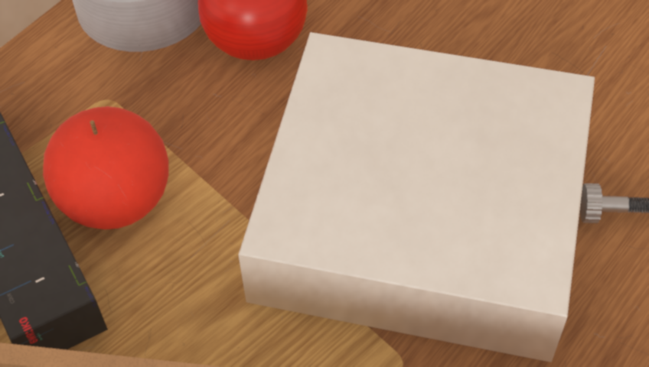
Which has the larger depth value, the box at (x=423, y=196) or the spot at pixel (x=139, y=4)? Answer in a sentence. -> The spot at pixel (x=139, y=4) lies farther out.
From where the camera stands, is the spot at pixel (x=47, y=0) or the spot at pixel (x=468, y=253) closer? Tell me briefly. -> Going with the spot at pixel (x=468, y=253).
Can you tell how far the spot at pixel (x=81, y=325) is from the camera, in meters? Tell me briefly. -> Close to 0.602 m.
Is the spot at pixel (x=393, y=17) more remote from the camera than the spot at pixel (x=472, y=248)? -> Yes
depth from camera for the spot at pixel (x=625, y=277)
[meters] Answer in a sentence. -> The depth is 0.634 m.
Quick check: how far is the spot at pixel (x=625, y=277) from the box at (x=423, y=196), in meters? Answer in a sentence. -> They're about 0.135 m apart.
